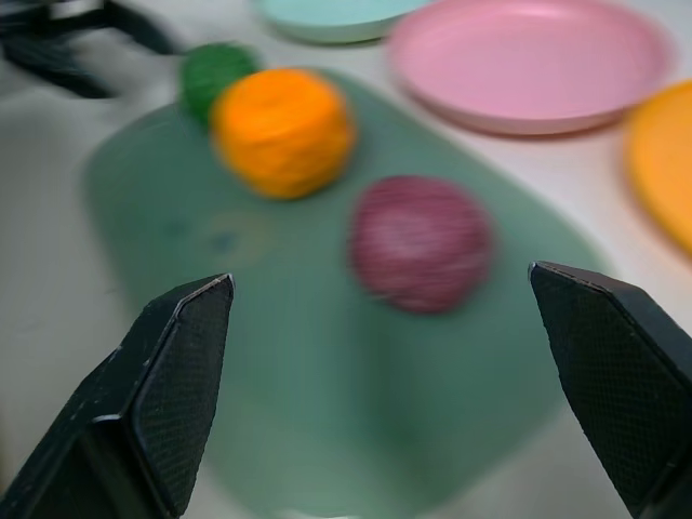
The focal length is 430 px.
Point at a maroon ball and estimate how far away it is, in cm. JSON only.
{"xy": [422, 235], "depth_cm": 16.3}
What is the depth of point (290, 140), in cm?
21.1
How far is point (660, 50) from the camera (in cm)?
29.1
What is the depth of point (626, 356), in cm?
6.8
